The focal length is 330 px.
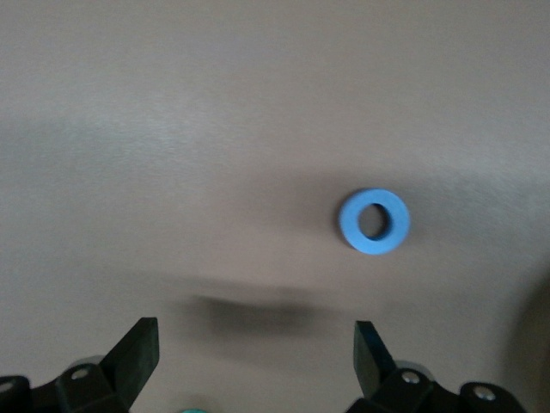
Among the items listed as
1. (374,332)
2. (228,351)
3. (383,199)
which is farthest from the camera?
(228,351)

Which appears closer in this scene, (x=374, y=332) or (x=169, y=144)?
(x=374, y=332)

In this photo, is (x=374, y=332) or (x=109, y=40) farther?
(x=109, y=40)

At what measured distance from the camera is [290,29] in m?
0.161

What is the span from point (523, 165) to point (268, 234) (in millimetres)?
133

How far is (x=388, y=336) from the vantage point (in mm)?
179

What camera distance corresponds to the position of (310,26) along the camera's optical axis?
161mm

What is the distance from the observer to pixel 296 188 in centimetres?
17.0

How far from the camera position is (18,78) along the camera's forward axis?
16.8 centimetres

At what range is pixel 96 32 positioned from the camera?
0.538 ft

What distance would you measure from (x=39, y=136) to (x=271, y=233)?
131 millimetres

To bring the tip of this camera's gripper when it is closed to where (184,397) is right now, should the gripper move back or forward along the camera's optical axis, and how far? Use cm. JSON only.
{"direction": "forward", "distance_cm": 2.3}

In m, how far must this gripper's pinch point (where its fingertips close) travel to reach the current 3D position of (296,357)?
0.033

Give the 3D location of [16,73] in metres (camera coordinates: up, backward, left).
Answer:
(0.069, -0.168, 0.132)

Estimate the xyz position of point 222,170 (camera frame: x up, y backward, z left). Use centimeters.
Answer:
(2.0, -17.1, 2.8)

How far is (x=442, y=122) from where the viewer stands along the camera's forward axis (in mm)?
164

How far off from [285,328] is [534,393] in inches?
5.51

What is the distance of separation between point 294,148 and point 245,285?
76 mm

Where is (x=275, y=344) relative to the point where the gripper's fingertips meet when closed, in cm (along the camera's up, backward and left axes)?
(-1.1, -1.7, -0.9)

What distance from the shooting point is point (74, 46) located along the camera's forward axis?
16.5cm

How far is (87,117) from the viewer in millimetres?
169

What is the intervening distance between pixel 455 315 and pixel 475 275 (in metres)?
0.024

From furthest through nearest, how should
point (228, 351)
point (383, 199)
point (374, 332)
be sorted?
point (228, 351), point (383, 199), point (374, 332)

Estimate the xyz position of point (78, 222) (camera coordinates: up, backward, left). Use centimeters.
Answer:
(-0.6, -17.6, 10.6)

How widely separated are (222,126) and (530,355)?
0.204 meters

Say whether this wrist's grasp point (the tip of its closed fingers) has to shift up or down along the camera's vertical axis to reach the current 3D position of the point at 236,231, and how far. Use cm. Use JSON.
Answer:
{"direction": "up", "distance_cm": 5.1}
